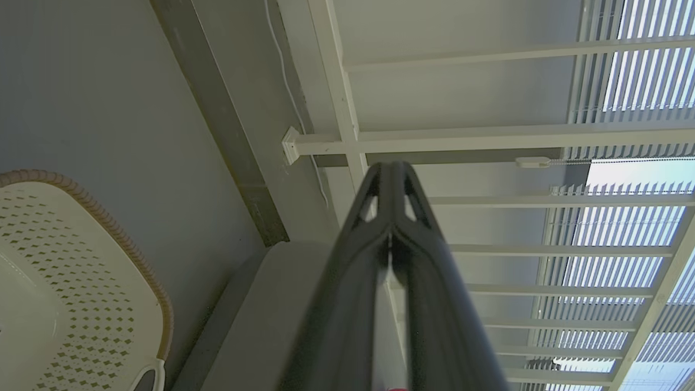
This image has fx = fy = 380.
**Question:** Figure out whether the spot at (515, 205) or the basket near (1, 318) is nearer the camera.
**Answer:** basket near (1, 318)

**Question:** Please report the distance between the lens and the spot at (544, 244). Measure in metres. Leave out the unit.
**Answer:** 1.071

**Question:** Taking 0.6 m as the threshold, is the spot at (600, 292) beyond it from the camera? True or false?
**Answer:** true

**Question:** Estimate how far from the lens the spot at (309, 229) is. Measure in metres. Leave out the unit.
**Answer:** 1.070

